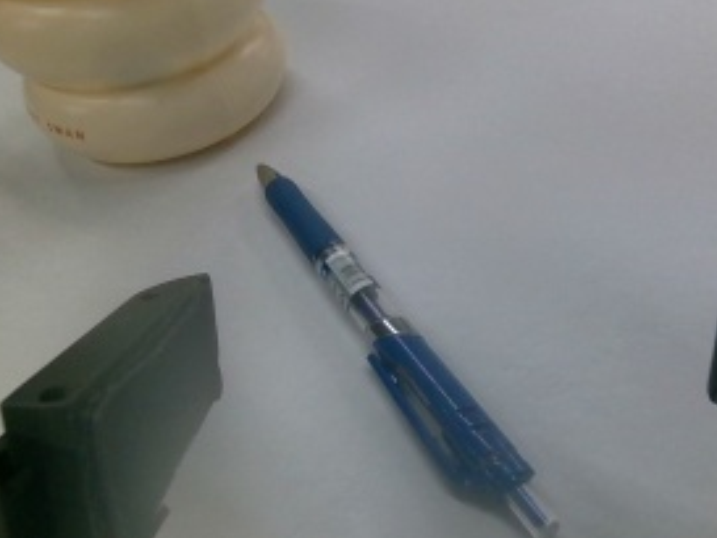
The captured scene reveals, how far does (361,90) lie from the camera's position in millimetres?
244

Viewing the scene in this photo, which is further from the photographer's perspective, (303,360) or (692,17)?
(692,17)

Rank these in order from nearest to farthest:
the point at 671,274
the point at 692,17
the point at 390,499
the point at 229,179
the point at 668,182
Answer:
the point at 390,499
the point at 671,274
the point at 668,182
the point at 229,179
the point at 692,17

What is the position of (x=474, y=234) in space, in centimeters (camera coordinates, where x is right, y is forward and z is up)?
(3.7, 17.8, 1.1)

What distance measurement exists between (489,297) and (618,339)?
36 millimetres

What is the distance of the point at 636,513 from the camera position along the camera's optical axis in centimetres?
11.7

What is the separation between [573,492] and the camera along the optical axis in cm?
12.2

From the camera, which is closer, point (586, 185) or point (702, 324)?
point (702, 324)

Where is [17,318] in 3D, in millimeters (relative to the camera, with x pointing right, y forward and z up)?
(-103, 183, -15)

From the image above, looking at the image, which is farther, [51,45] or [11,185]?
[11,185]

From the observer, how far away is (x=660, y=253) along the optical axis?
162 millimetres

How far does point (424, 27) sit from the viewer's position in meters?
0.275

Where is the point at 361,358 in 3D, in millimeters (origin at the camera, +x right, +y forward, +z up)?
(1, 154, -24)

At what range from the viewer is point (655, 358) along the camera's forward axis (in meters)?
0.140

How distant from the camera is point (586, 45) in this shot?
9.61 inches

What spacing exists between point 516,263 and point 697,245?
55 millimetres

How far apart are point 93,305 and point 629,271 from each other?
0.161 m

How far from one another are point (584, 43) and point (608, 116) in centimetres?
5.7

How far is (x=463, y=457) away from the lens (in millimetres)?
124

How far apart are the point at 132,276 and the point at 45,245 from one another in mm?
40

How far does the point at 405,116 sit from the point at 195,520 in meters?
0.160

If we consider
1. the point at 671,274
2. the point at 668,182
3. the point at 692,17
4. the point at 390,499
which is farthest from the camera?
the point at 692,17

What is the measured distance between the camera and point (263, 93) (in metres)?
0.229
